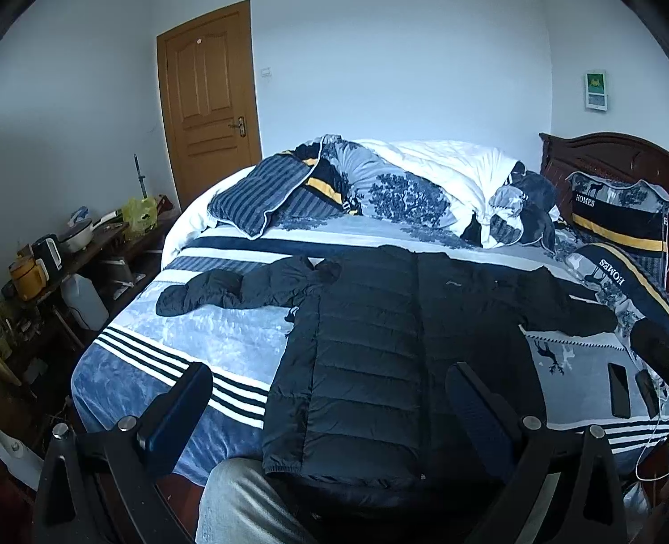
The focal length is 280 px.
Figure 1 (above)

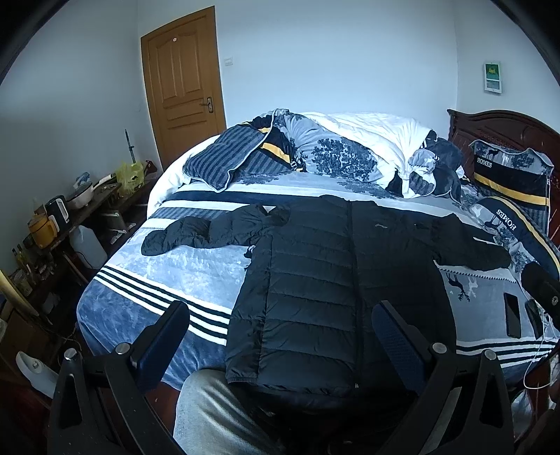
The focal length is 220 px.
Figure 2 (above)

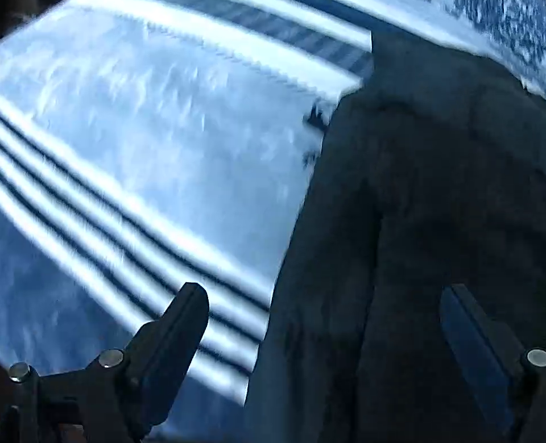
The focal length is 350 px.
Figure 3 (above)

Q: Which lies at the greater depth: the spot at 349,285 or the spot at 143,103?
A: The spot at 143,103 is deeper.
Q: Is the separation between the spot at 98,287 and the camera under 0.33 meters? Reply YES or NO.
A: YES
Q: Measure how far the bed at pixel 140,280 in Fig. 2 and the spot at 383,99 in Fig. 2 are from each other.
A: ~2.300 meters
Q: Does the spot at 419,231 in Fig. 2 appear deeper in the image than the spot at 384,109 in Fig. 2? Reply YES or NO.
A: NO
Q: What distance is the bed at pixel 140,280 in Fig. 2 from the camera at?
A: Depth: 0.558 meters.
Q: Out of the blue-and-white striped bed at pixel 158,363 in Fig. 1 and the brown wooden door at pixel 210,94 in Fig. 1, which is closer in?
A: The blue-and-white striped bed sits closer.
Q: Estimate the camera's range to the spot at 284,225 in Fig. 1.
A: That's 1.130 meters.
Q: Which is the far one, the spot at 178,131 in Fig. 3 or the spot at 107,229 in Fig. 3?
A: I think the spot at 178,131 in Fig. 3.
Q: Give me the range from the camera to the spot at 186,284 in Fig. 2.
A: The spot at 186,284 in Fig. 2 sits about 0.549 meters away.
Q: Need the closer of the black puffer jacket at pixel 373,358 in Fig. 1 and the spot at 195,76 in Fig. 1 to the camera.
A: The black puffer jacket at pixel 373,358 in Fig. 1 is closer.
